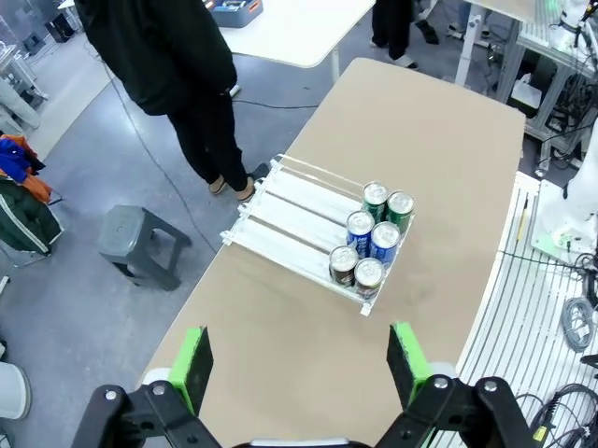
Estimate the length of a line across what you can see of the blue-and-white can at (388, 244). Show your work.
Real size: about 5.0 cm
Opposite edges: (371, 241), (398, 247)
Size in the image = sqrt((398 - 371)^2 + (247 - 241)^2) = 28 px
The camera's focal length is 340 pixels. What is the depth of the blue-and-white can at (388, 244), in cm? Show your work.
Distance = focal length * real size / size in the image = 340 * 5.0 / 28 = 60.7 cm
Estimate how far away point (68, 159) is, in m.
2.388
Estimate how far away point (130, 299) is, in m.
1.731
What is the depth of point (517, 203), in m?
0.873
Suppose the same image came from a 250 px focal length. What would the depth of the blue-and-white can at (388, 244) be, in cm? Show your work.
Distance = focal length * real size / size in the image = 250 * 5.0 / 28 = 44.6 cm
